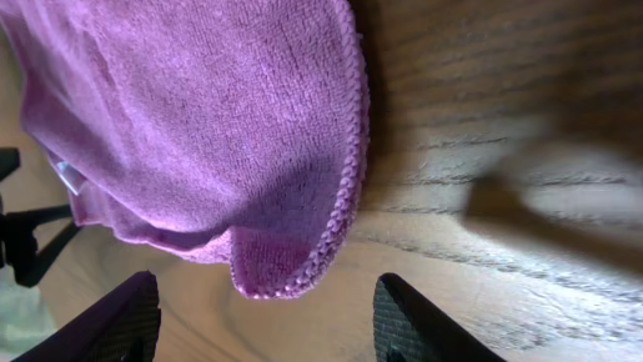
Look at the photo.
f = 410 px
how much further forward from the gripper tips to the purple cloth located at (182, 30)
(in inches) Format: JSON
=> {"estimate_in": 3.5}
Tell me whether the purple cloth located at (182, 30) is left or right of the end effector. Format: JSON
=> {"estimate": "left"}
